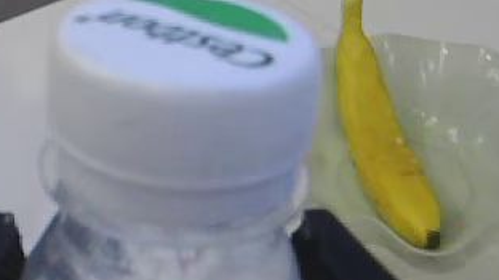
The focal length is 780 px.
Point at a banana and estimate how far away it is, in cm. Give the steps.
Pixel: (383, 135)
Edges: (345, 140), (399, 119)
Span in the image = √((399 - 345)² + (140 - 119)²) = 58 px
Physical span ≈ 4.2 cm
Distance = focal length × physical span / span in the image = 780 × 4.2 / 58 = 56.5 cm
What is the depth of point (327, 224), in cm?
10.9
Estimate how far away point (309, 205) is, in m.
0.563
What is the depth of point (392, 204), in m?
0.506
